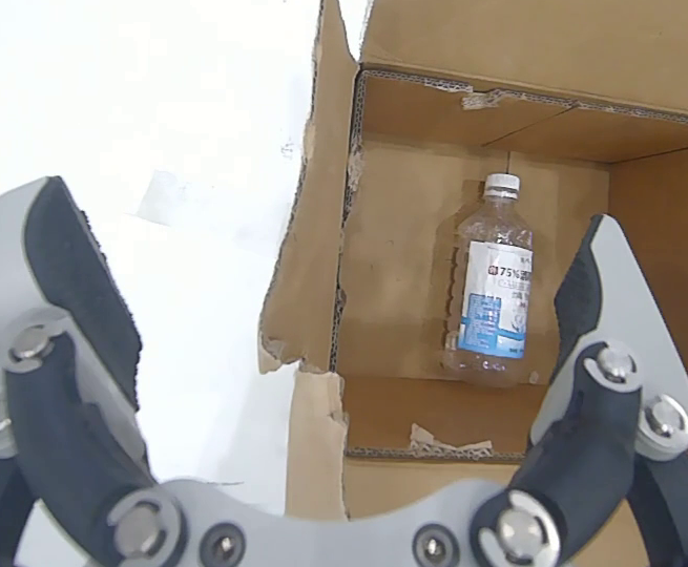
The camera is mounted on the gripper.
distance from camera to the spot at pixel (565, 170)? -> ~0.487 meters
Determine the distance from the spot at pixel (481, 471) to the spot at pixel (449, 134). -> ~0.263 meters
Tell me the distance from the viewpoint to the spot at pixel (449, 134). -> ~0.427 meters
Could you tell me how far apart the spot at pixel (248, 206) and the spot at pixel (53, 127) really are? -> ~0.182 meters
